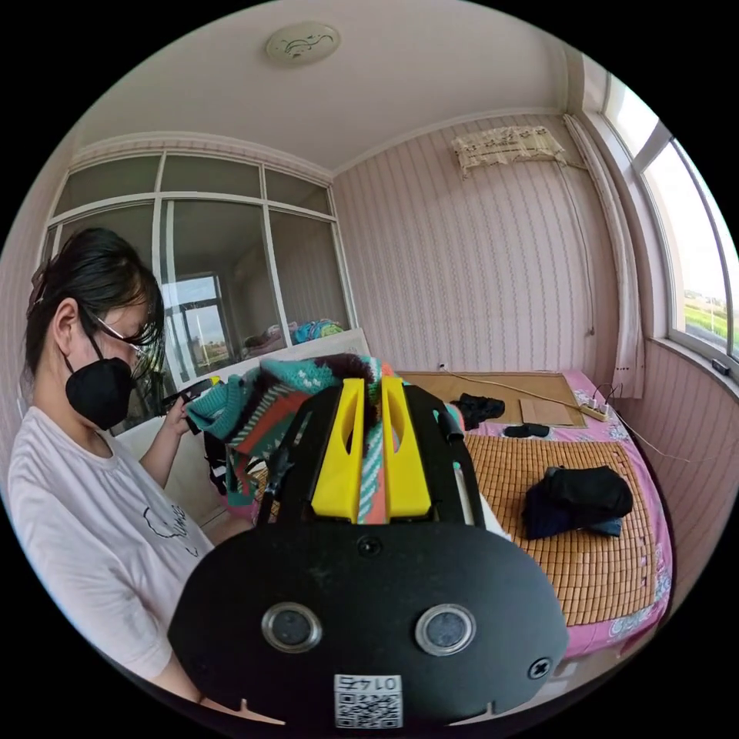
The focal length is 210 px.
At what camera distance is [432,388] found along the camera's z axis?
1952 mm

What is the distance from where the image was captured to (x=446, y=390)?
6.061 ft

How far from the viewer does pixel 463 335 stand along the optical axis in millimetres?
2128

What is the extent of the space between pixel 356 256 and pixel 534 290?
202.6 cm

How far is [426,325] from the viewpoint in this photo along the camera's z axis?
7.559ft

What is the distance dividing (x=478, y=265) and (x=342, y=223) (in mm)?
1740

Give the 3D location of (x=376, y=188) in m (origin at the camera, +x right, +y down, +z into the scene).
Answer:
(0.087, -2.197, 1.971)

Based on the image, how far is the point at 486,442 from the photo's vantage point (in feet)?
3.478

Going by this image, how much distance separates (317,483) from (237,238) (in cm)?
225.3

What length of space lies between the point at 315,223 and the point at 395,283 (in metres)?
1.236

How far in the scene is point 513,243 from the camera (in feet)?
5.055

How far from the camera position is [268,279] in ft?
5.889

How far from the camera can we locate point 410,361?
8.402 ft

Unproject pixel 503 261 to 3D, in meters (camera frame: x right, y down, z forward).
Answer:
(1.276, -1.086, 1.656)

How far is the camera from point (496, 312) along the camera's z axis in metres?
1.871

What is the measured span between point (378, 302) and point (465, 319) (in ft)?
3.395

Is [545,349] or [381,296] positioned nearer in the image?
[545,349]

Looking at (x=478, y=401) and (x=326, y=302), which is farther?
(x=326, y=302)

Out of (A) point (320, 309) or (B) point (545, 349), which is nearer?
(B) point (545, 349)

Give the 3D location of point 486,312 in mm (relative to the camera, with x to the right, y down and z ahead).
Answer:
(1171, -632, 1926)

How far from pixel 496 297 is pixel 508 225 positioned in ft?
2.397
